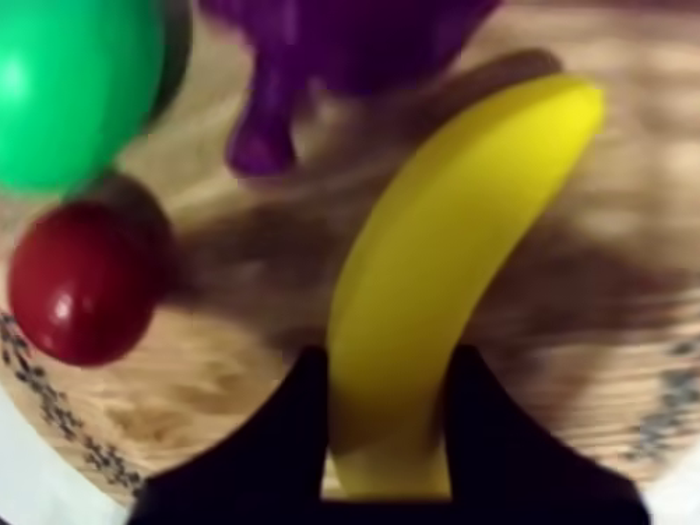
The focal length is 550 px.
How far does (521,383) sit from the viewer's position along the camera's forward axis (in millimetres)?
157

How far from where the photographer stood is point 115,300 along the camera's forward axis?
0.135 metres

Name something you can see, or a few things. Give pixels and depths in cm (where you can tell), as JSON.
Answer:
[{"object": "banana", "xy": [456, 252]}, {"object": "pear", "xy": [44, 84], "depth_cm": 9.2}]

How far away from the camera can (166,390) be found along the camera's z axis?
184mm

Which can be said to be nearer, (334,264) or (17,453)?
(334,264)

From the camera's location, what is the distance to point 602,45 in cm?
11.4

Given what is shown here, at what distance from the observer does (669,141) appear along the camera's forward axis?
118mm

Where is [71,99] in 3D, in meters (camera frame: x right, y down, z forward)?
(-0.057, -0.032, 0.096)

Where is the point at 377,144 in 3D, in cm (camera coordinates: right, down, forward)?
(0.7, -3.1, 13.9)

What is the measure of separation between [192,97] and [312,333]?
78mm

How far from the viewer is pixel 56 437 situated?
199 mm

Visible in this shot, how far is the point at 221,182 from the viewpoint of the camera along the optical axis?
15.1cm

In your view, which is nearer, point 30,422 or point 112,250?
point 112,250

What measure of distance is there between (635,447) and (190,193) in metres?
0.160

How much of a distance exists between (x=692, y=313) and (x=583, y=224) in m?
0.044

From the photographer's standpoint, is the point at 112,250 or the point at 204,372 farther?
the point at 204,372

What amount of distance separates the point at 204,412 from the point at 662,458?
0.160 m

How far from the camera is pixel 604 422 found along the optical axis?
152mm
